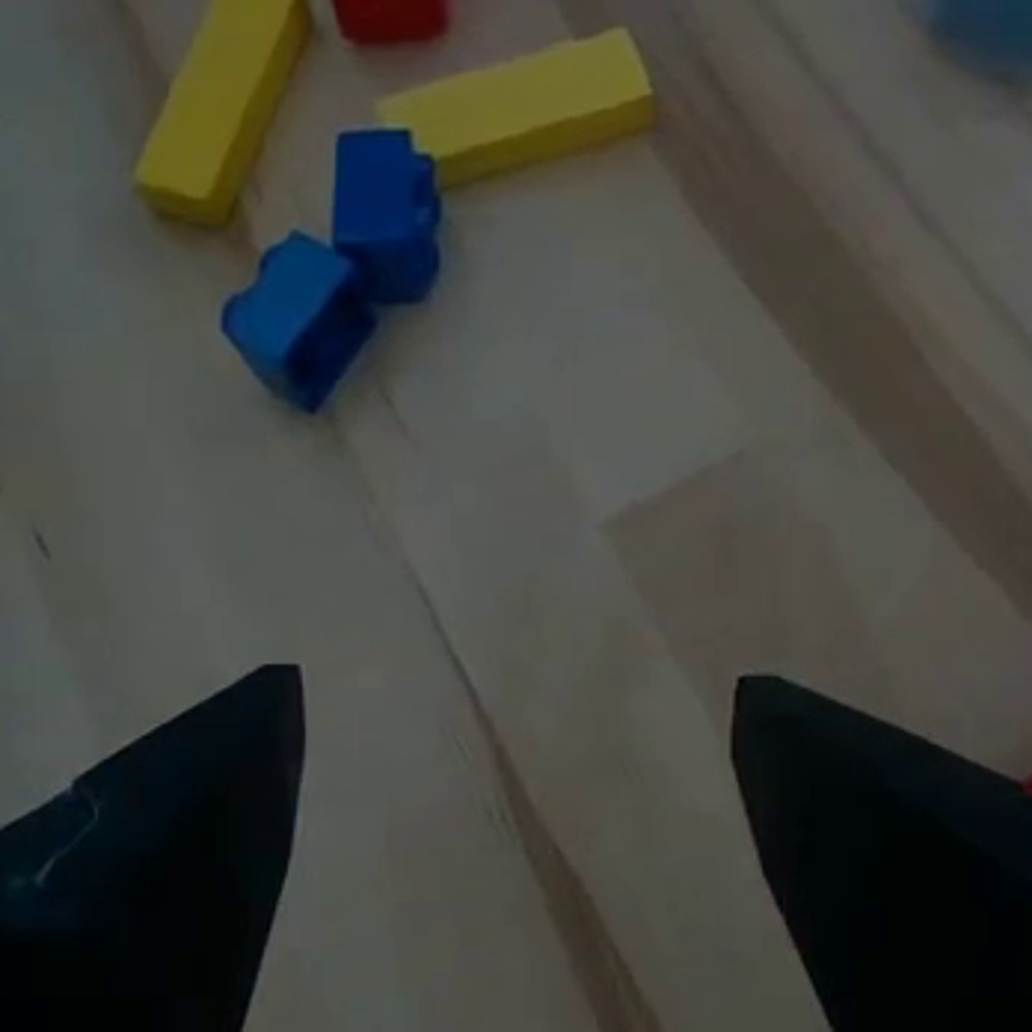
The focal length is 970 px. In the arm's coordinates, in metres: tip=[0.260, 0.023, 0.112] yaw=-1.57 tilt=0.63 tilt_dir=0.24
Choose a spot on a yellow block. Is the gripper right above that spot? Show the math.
Yellow block: at (241, 57)
Going straight down, the gripper lands at: (572, 745)
Gap right in the picture ~ -0.088 m
Gap up in the picture ~ 0.190 m
Picture right, in the arm's axes = (cos(yaw), sin(yaw)) = (cos(-1.57), sin(-1.57)) = (0.001, -1.000)
Picture up, in the arm's axes = (-sin(yaw), cos(yaw)) = (1.000, 0.001)
Move = gap right * picture right + gap up * picture up = -0.088 * (0.001, -1.000) + 0.190 * (1.000, 0.001) = (0.190, 0.088) m
Target = tip + move = (0.260, 0.023) + (0.190, 0.088) = (0.450, 0.111) m
Length of the move = sqrt(0.190**2 + 0.088**2) = 0.209 m
Lined up (within 0.02 m)? 0.209 >= 0.02, so no
